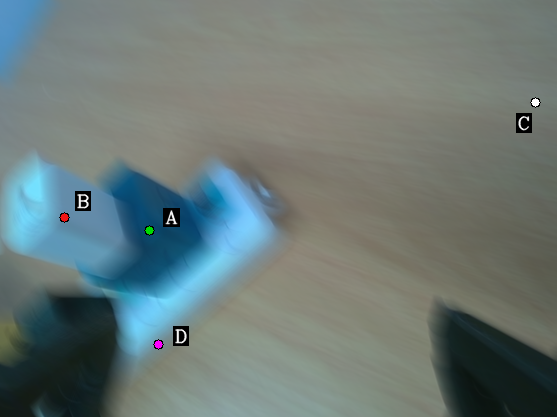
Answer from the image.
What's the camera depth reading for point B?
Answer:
16.5 cm
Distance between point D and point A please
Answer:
11.7 cm
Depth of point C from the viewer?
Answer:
21.5 cm
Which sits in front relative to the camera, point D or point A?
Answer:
point A
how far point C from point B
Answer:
28.2 cm
